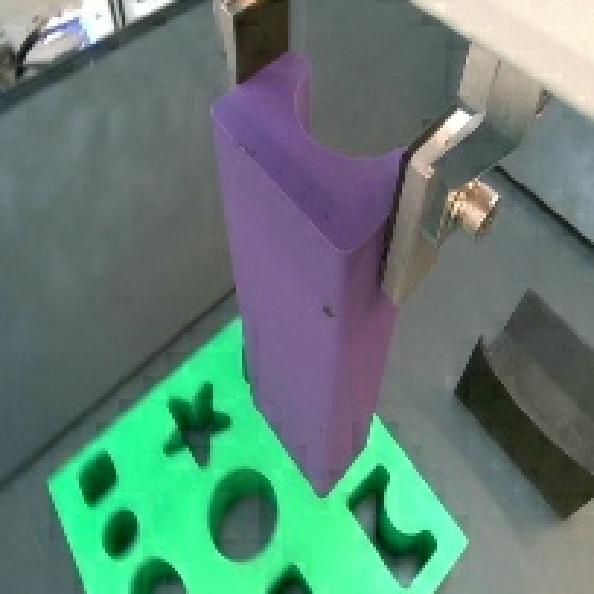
depth reading for point <237, 548>: 37cm
depth reading for point <423, 417>: 43cm
depth reading for point <473, 321>: 48cm
depth reading for point <545, 577>: 37cm
depth reading for point <286, 275>: 16cm
